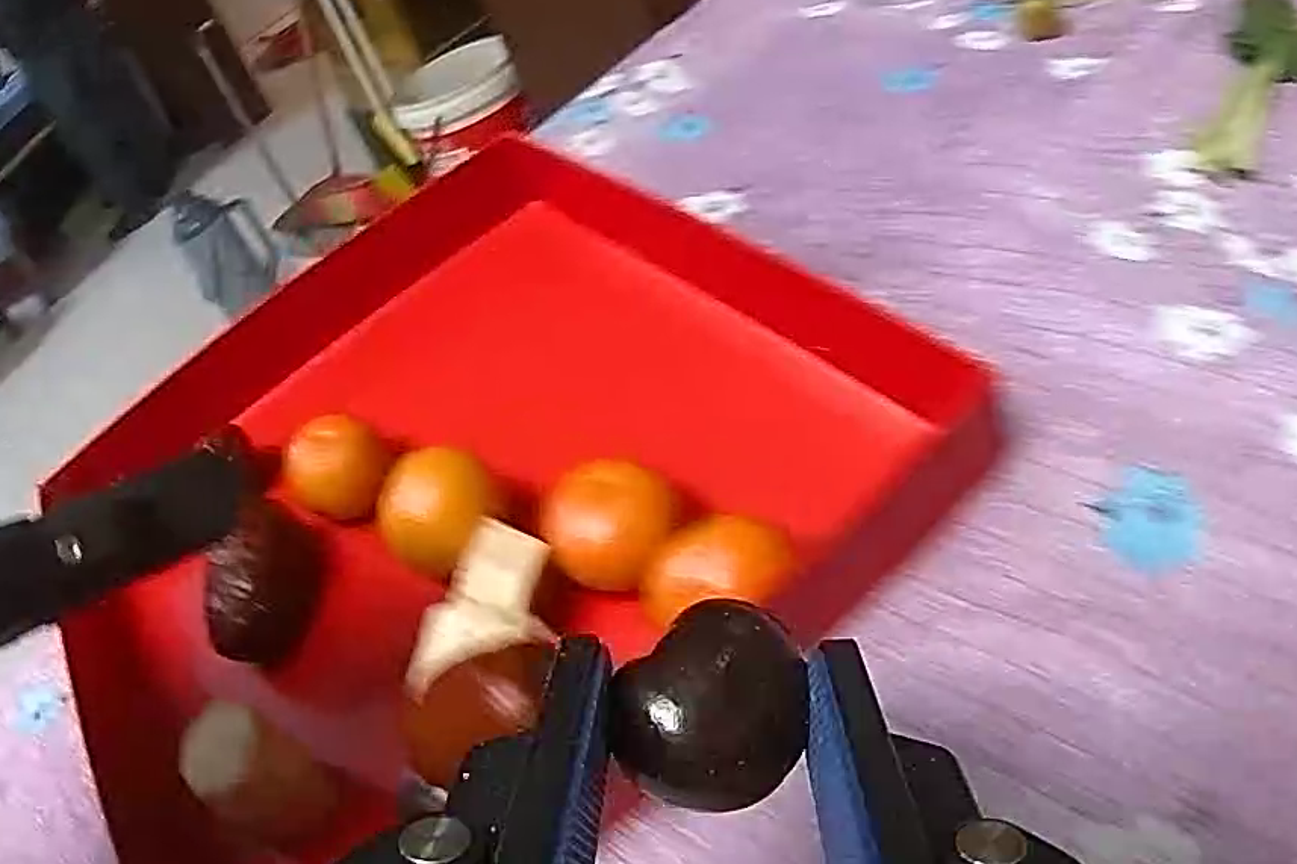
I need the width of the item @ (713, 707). 2.7 cm
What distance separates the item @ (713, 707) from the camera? 11.0 cm
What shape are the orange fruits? The orange fruits are round.
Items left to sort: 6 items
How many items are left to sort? There are 6 items left to sort.
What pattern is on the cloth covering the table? The cloth has white and blue flowers scattered over it.
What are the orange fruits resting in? The orange fruits are resting in a red tray.
